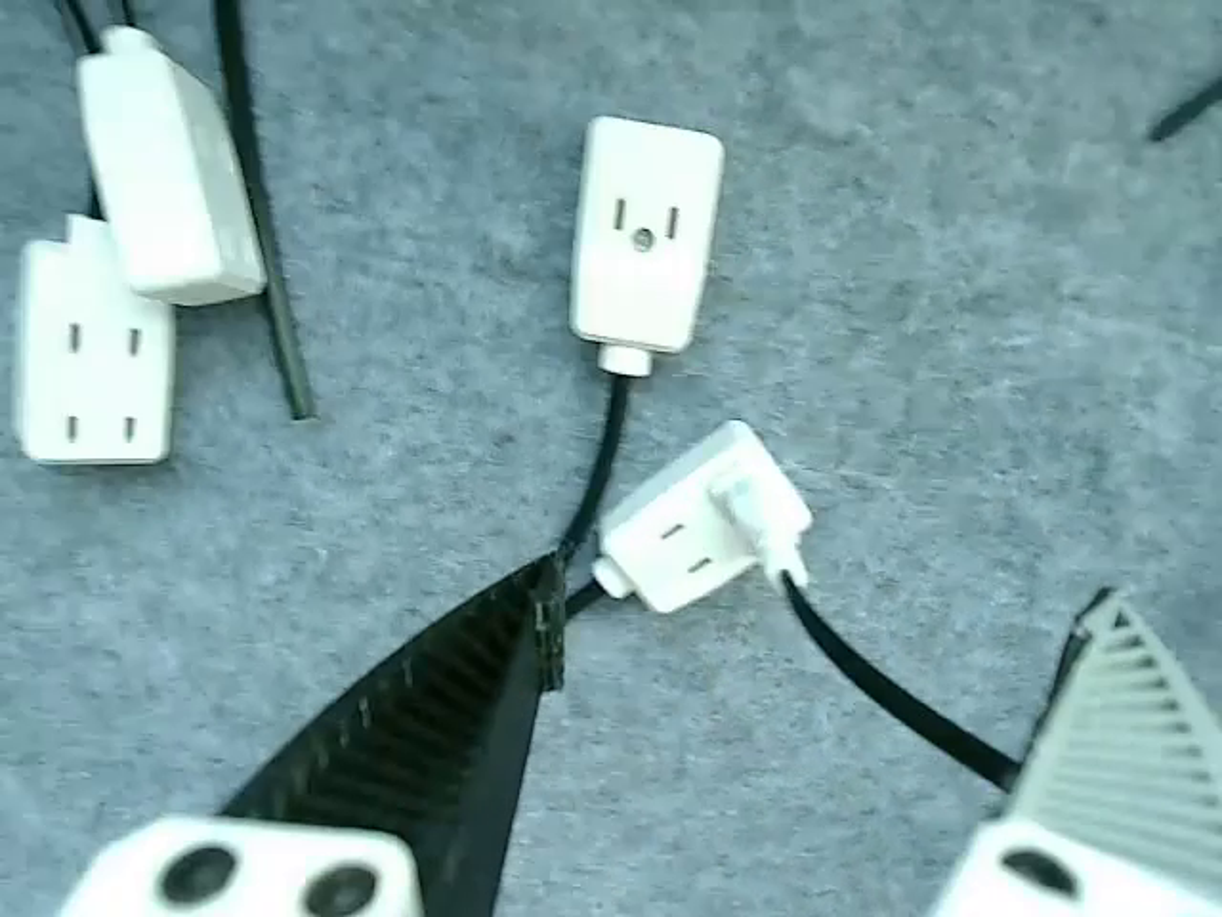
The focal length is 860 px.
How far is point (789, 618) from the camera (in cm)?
24.5
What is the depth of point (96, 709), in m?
0.252
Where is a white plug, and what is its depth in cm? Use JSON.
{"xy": [758, 512], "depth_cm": 20.2}
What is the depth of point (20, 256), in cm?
21.0
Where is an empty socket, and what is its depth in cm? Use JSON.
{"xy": [646, 232], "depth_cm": 19.1}
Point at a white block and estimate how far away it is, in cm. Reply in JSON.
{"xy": [161, 172], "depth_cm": 17.4}
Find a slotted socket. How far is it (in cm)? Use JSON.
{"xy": [83, 373], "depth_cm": 19.1}
